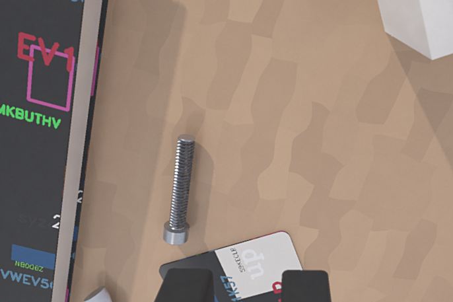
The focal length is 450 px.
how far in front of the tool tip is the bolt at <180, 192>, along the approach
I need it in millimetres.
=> Close to 51 millimetres.
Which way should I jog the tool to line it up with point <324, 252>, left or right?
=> That's right.
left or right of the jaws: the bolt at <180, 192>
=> Hmm, left.
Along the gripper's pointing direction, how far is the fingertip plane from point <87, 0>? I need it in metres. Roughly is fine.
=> 0.04 metres or so.
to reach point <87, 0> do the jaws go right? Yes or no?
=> No.
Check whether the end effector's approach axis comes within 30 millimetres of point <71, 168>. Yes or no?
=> No.
